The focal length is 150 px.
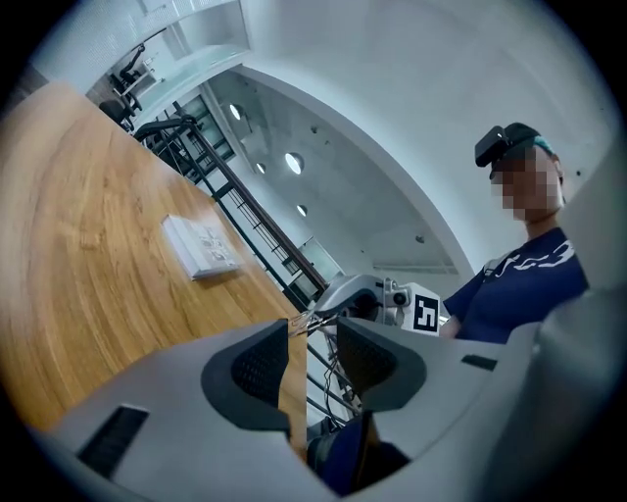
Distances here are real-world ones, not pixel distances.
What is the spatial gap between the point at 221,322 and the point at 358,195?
4127 mm

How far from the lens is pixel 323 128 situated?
2.879 meters

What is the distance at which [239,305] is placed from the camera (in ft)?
1.267

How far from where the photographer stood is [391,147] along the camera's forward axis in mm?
1133

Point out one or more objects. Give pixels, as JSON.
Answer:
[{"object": "glasses", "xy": [308, 321]}]

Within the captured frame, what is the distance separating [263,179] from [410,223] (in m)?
6.802

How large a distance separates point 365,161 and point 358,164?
246 millimetres

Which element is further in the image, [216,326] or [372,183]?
[372,183]

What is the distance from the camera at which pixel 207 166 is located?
554.9 centimetres

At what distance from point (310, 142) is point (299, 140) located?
1.609 ft

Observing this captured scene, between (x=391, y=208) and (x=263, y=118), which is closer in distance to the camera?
(x=391, y=208)

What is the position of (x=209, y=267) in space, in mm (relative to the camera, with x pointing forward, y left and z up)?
(308, 242, -44)

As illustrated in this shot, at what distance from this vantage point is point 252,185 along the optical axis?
6.770 meters

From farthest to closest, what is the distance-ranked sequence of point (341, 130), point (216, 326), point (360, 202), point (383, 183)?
point (360, 202) > point (383, 183) > point (341, 130) > point (216, 326)

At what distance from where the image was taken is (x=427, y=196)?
108.6 cm

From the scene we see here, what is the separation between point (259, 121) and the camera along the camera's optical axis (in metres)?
4.012

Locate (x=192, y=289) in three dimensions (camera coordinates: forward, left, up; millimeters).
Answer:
(262, 256, -88)

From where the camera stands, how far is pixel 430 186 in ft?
3.648
